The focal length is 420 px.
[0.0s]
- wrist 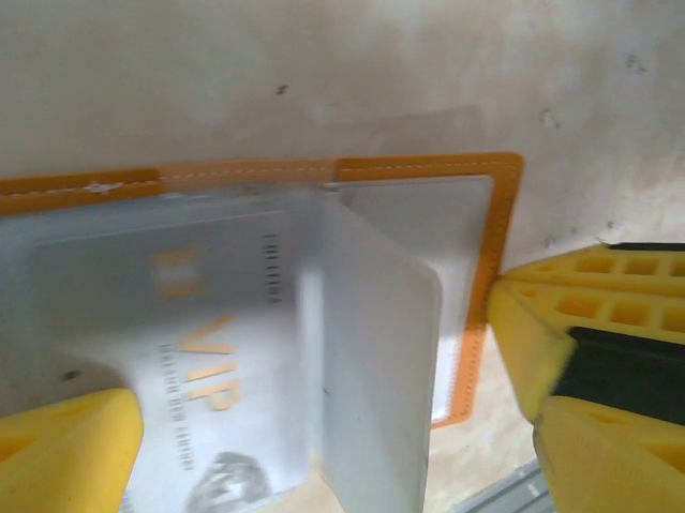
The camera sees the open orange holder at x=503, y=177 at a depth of 13.6 cm.
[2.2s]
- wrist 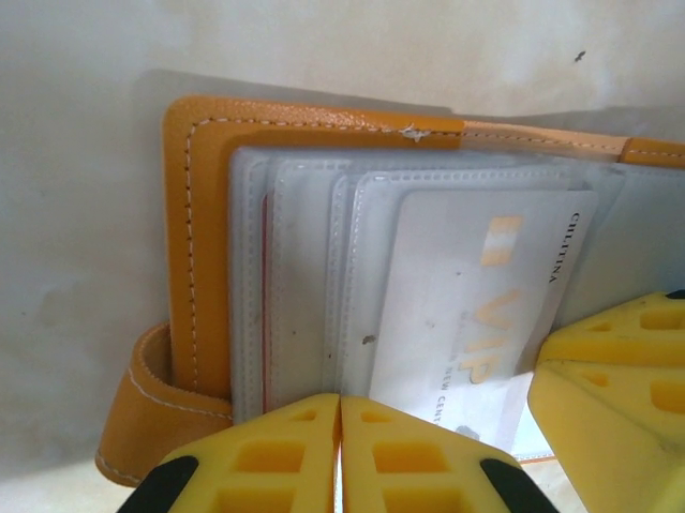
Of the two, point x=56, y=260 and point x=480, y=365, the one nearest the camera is point x=56, y=260.
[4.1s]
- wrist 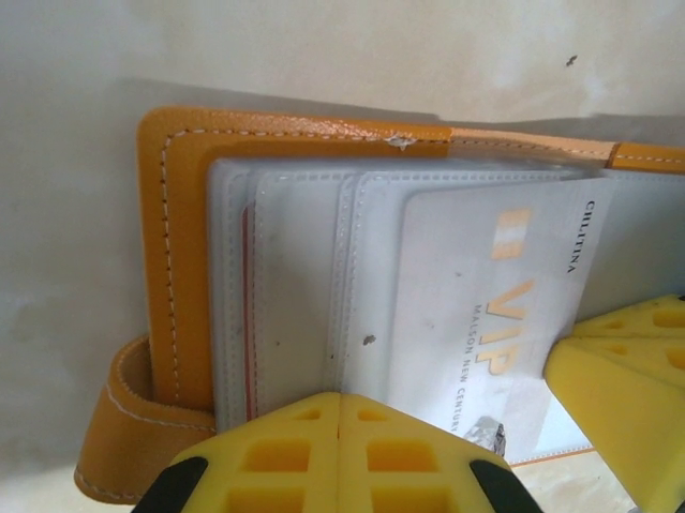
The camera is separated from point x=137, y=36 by 6.1 cm.
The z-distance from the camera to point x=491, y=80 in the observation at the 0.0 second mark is 13.7 cm.
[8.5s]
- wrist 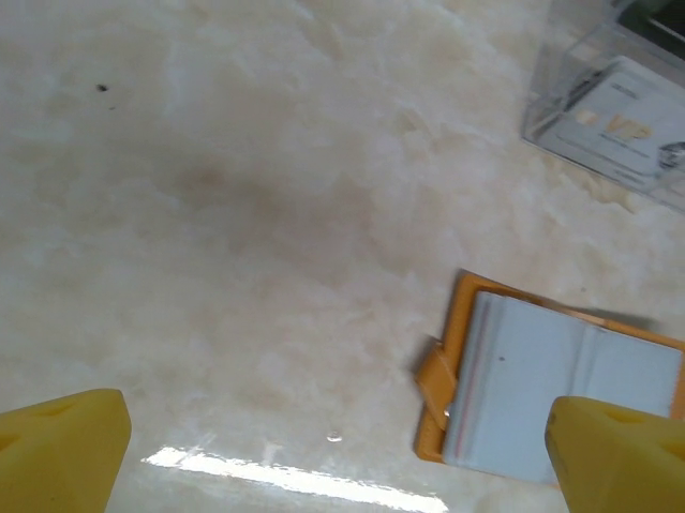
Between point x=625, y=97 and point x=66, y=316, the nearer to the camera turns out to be point x=66, y=316.
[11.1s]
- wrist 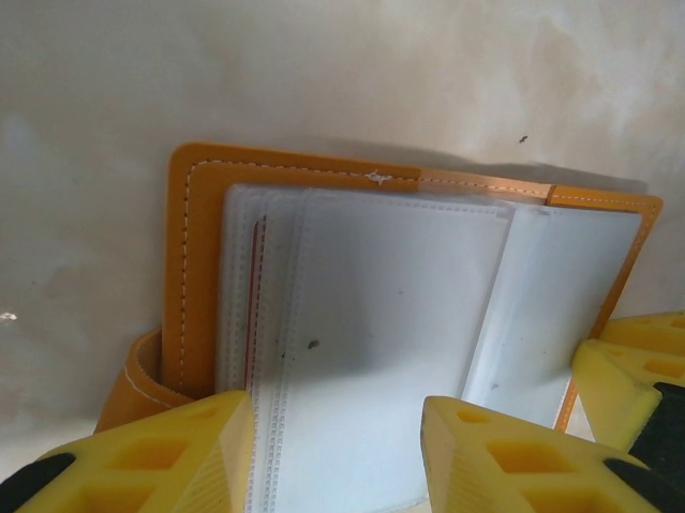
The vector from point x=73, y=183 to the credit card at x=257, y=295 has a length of 4.1 cm.
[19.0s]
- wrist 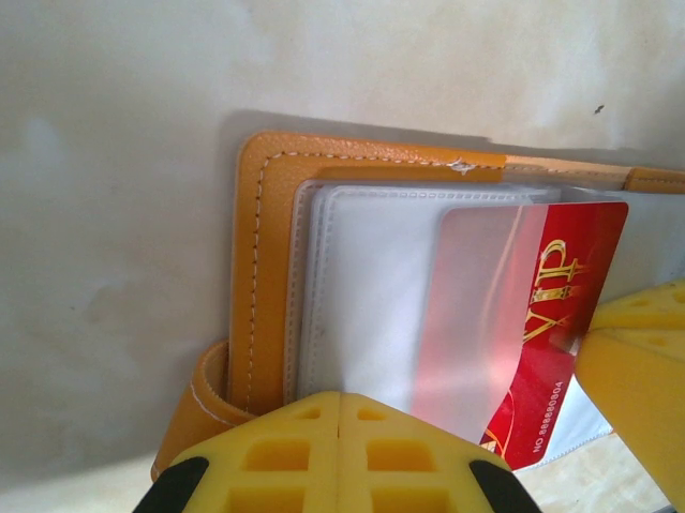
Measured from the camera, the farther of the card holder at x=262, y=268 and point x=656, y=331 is point x=656, y=331.
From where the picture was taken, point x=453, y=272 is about 9.0 cm away.
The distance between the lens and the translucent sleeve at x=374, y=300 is 8.5 cm.
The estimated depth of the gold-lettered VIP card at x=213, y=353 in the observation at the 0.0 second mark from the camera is 10.3 cm.
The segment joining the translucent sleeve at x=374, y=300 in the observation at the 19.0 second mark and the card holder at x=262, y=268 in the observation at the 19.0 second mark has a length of 2.4 cm.
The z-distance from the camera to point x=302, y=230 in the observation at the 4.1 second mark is 7.2 cm.
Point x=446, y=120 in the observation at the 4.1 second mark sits 8.7 cm from the camera.
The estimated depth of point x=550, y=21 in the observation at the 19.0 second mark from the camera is 9.0 cm.
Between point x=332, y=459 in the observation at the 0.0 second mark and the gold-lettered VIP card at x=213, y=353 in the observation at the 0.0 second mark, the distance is 5.9 cm.
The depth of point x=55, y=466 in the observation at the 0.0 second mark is 6.6 cm.
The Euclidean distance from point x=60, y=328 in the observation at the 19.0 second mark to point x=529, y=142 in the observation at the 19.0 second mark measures 10.4 cm.
